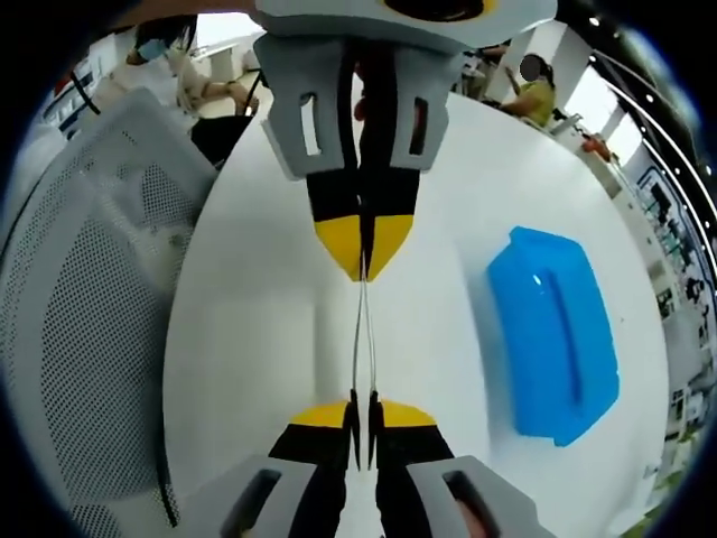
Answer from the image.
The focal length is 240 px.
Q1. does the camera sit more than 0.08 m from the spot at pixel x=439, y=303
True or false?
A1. True

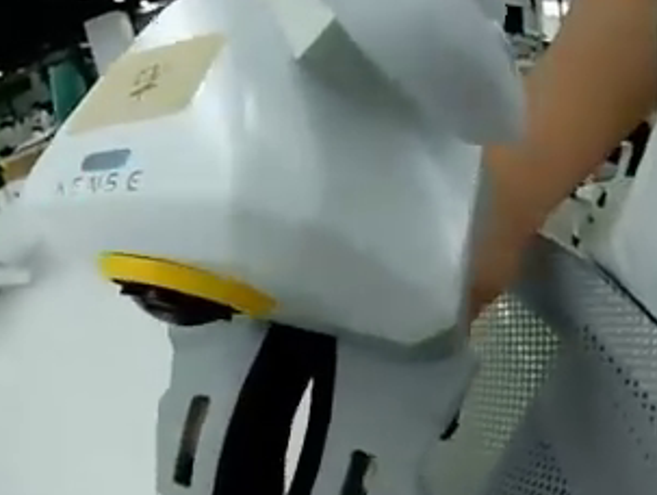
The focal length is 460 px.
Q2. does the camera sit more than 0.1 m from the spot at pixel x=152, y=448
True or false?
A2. True

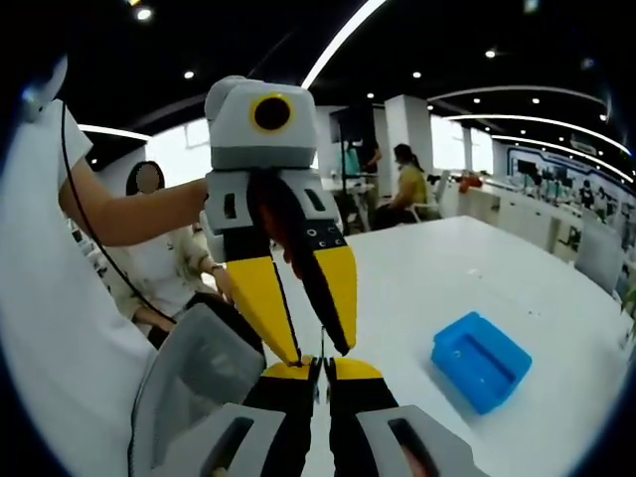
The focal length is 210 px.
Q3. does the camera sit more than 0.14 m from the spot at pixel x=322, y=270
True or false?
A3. False

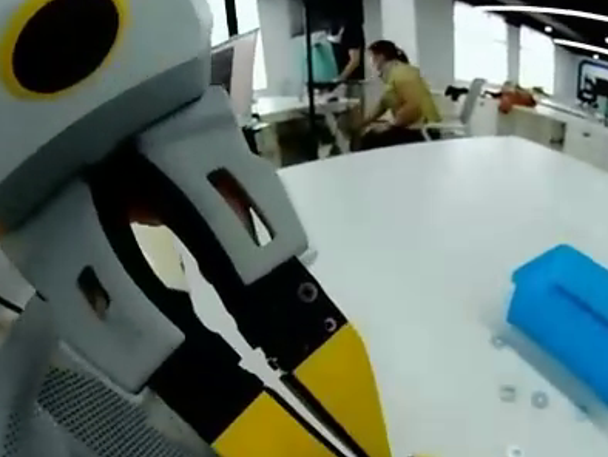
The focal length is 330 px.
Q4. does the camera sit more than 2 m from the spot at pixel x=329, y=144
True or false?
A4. True

